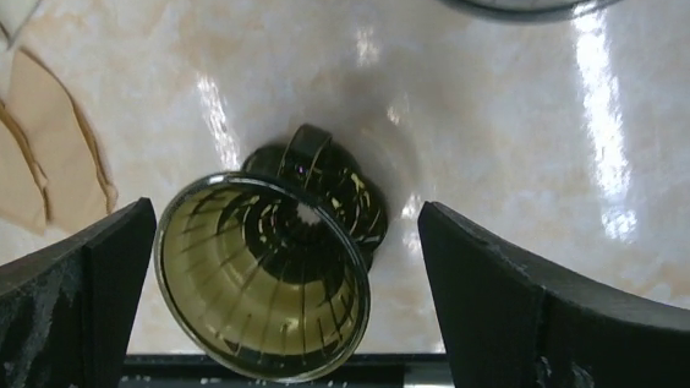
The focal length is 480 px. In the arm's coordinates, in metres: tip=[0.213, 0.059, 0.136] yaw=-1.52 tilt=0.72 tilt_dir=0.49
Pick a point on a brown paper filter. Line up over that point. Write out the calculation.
Brown paper filter: pixel (80, 195)
Where the gripper would land: (369, 131)
Offset right in the image ≈ -0.207 m
Offset up in the image ≈ -0.063 m
Image right, in the arm's axes = (cos(yaw), sin(yaw)) = (cos(-1.52), sin(-1.52)) = (0.051, -0.999)
Image up, in the arm's axes = (-sin(yaw), cos(yaw)) = (0.999, 0.051)
Move = offset right × image right + offset up × image up = -0.207 × (0.051, -0.999) + (-0.063) × (0.999, 0.051) = (-0.073, 0.204) m
New position = tip + move = (0.213, 0.059) + (-0.073, 0.204) = (0.140, 0.263) m
Length of the move = √((-0.073)² + 0.204²) = 0.217 m
Already lined up (within 0.02 m)? 0.217 ≥ 0.02, so no
